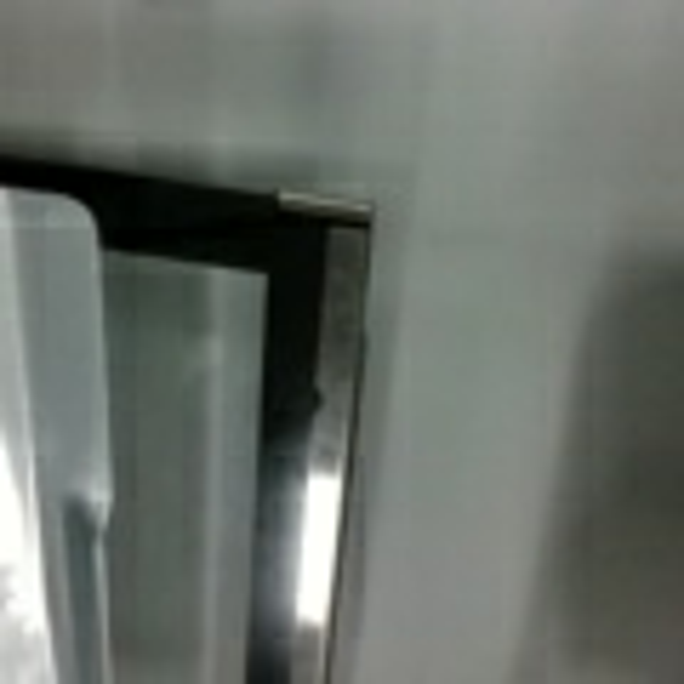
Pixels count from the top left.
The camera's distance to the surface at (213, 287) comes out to 0.27 m.
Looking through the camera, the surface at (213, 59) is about 0.28 m away.
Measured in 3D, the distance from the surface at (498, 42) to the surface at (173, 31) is 0.10 m.
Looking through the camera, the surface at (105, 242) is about 0.26 m away.
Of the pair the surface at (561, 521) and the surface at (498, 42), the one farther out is the surface at (561, 521).
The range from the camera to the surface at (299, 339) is 0.26 m.
